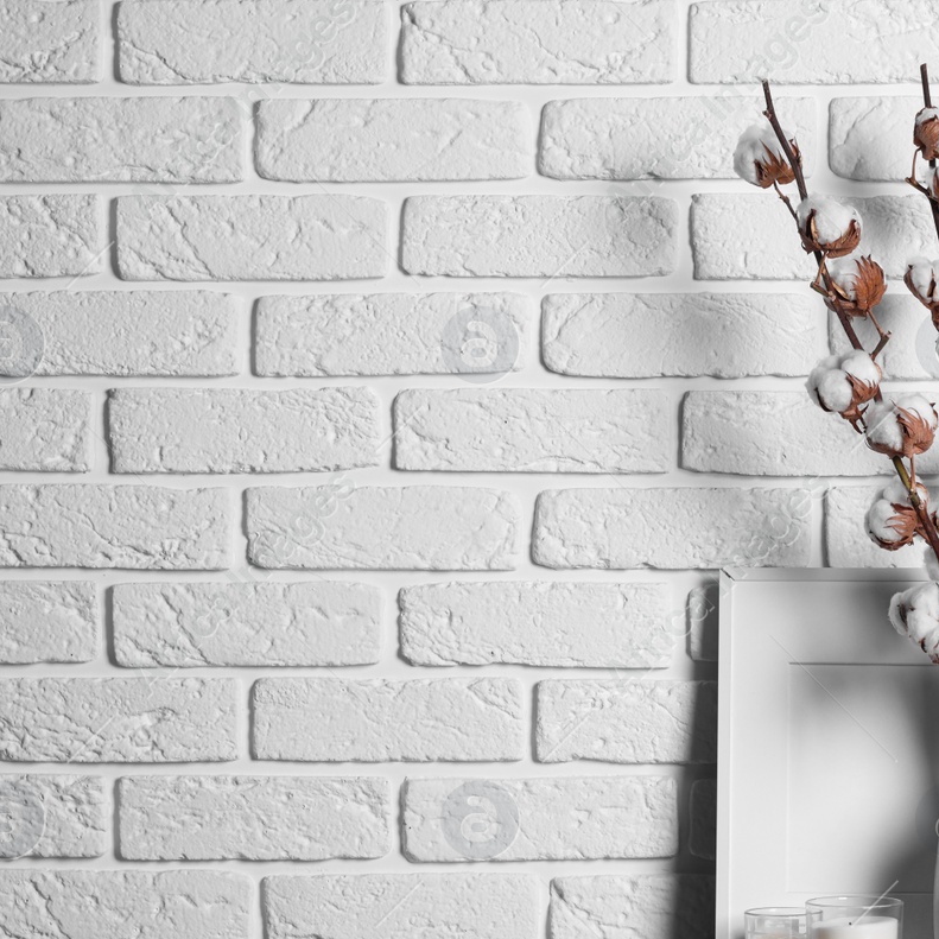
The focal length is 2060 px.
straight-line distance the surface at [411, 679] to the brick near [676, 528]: 0.22m
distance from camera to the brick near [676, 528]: 1.52m
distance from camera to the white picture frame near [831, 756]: 1.49m
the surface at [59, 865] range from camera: 1.52m
